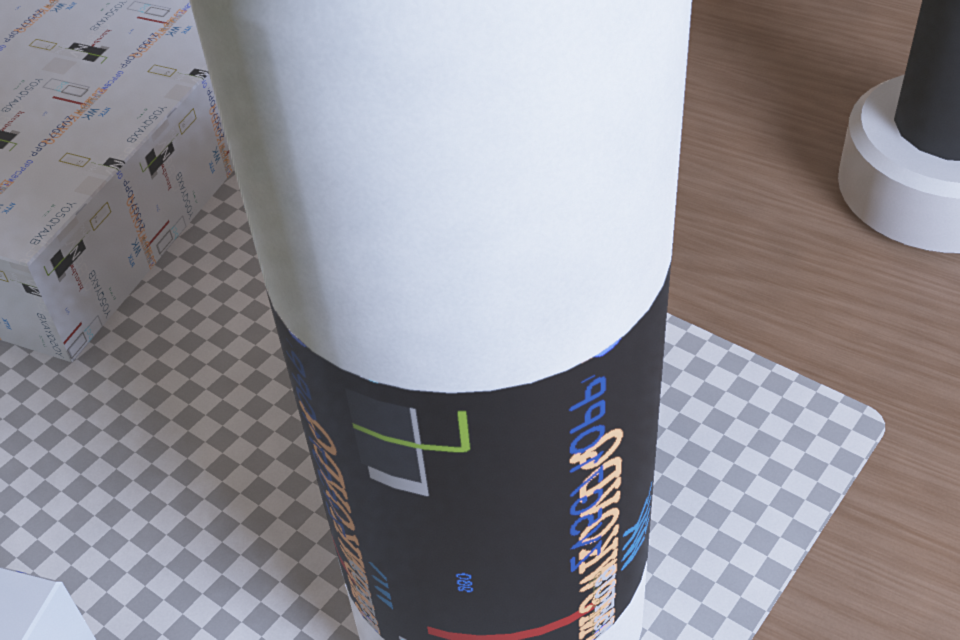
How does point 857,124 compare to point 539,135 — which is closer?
point 539,135

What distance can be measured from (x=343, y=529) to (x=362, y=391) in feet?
0.223

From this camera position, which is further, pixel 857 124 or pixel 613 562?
pixel 857 124

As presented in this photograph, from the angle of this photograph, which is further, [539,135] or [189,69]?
[189,69]

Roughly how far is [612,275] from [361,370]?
2.03 inches

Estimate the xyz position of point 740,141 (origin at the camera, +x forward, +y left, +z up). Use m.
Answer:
(0.519, -0.112, 0.077)

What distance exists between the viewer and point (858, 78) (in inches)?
21.44

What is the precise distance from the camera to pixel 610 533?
287 millimetres

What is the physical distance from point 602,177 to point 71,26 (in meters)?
0.384

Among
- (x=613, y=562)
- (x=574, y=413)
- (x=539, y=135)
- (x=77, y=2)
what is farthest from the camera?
(x=77, y=2)

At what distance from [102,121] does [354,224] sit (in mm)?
301

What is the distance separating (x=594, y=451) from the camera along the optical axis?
25.7 centimetres

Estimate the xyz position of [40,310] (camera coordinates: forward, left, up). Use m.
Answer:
(0.433, 0.158, 0.003)

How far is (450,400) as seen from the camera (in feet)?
0.760

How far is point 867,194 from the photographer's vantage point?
46.6cm

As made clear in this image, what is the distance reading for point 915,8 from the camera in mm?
580

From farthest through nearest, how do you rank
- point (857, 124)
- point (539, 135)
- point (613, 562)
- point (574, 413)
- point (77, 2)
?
point (77, 2) > point (857, 124) > point (613, 562) > point (574, 413) > point (539, 135)

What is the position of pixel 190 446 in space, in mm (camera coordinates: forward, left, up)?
(422, 101, -44)

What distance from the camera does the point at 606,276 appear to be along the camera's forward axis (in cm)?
22.1

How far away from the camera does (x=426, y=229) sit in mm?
199

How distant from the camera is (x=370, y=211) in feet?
0.653

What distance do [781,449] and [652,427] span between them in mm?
142

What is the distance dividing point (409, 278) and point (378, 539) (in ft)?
0.303
